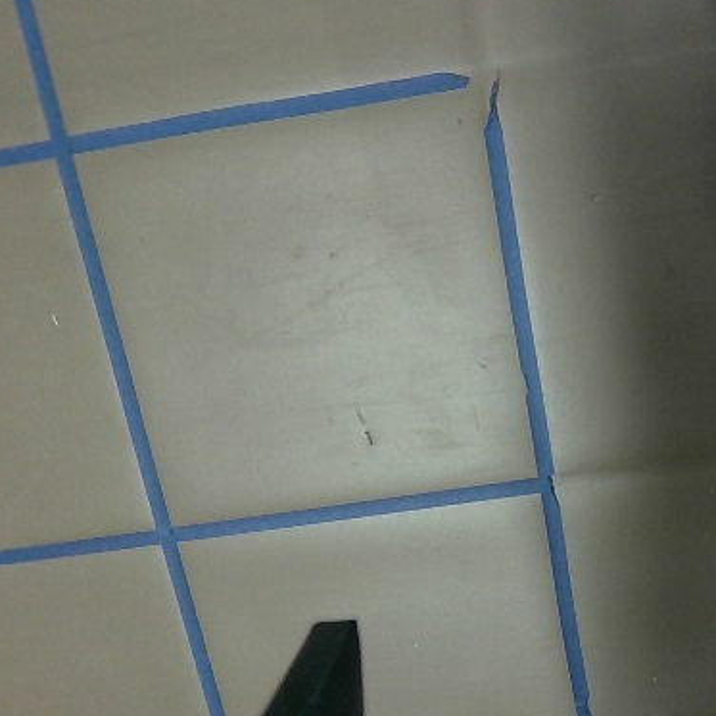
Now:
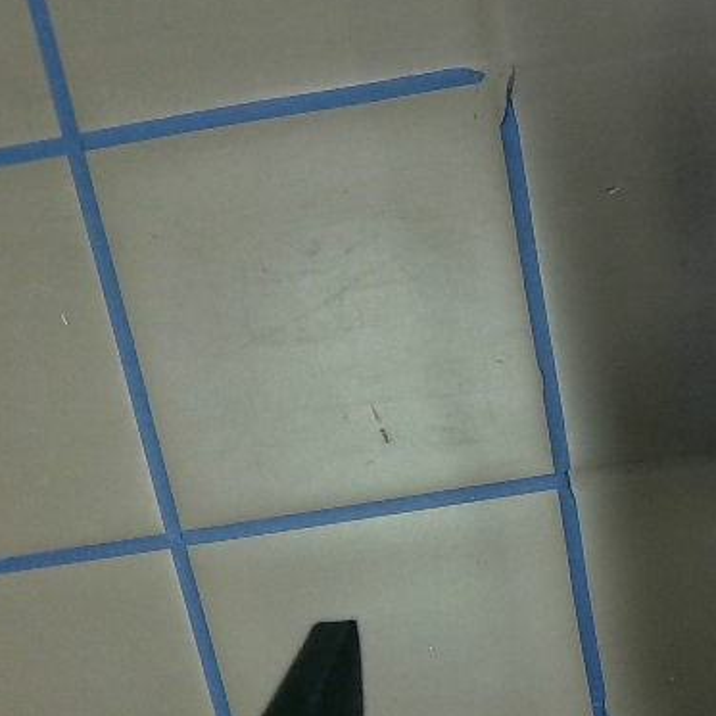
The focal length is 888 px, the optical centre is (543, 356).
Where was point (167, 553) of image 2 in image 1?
[158, 549]
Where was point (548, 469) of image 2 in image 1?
[531, 473]
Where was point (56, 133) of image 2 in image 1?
[45, 136]
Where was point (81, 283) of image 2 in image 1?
[70, 284]
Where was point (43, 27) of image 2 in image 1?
[28, 29]
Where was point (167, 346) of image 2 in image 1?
[156, 347]
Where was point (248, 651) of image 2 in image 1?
[238, 645]
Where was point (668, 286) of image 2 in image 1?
[655, 294]
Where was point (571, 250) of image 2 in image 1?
[556, 256]
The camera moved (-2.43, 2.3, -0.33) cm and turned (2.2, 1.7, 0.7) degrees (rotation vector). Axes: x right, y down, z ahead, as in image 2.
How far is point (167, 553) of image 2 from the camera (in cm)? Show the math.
Match in image 1: (158, 549)
Lens distortion: small
Corrected for the turn = (158, 549) rotated by (-2.2, -1.7, -0.7) degrees = (125, 593)
Parallax in x = 125 - 167 = -42 px
Pixels from centre = 125 - 543 = -418 px
Depth = (focal length × move right - pixels from centre × move ahead) / parallax = (888 × (-2.43) - (-418) × (-0.33)) / (-42) = (-2157.84 - 137.94) / (-42) = -2295.78 / (-42) = 54.7 cm
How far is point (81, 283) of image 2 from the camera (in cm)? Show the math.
Match in image 1: (70, 284)
Lens distortion: small
Corrected for the turn = (70, 284) rotated by (-2.2, -1.7, -0.7) degrees = (36, 323)
Parallax in x = 36 - 81 = -45 px
Pixels from centre = 36 - 543 = -507 px
Depth = (focal length × move right - pixels from centre × move ahead) / parallax = (888 × (-2.43) - (-507) × (-0.33)) / (-45) = (-2157.84 - 167.31) / (-45) = -2325.15 / (-45) = 51.7 cm
